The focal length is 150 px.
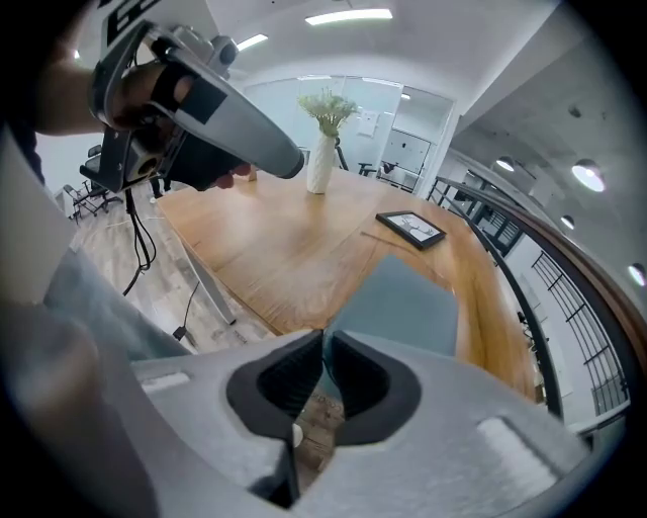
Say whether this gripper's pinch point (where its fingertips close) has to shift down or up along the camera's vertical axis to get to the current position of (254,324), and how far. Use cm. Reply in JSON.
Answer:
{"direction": "down", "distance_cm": 35.6}

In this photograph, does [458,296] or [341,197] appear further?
[341,197]

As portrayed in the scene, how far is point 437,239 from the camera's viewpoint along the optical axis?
37.5cm

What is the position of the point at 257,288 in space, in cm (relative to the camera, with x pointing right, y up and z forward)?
(-8.9, -4.4, 18.4)

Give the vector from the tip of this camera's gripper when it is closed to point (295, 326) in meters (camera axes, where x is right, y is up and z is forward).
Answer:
(-0.027, -0.027, 0.052)

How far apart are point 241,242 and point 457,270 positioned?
46.2 cm

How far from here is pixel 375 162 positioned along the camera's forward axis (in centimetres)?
265.9

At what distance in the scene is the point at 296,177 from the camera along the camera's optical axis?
0.586 metres

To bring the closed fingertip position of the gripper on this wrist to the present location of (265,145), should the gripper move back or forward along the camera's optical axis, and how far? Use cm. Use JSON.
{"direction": "back", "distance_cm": 3.6}

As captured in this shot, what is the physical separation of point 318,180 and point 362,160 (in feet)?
9.597

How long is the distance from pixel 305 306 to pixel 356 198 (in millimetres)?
437

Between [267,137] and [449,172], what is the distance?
6.247 meters

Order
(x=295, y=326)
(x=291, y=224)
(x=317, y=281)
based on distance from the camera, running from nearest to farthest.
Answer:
(x=295, y=326) < (x=317, y=281) < (x=291, y=224)

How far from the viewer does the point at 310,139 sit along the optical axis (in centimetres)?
292.0

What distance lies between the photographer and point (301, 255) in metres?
0.246

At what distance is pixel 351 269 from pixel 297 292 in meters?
0.095

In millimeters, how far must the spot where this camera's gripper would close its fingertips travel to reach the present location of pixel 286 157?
115

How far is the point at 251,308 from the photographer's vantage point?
6.45 inches

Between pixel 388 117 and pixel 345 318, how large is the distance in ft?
11.250

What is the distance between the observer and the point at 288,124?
2.940m

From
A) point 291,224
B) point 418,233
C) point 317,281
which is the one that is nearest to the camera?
point 317,281

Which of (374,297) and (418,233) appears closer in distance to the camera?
(374,297)

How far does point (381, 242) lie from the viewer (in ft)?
1.052

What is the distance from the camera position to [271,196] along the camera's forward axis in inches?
15.69

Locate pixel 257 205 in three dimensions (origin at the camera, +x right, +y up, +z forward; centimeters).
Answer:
(-17.0, 11.9, 34.7)

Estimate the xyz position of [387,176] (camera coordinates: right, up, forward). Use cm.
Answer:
(171.4, 219.0, 386.6)
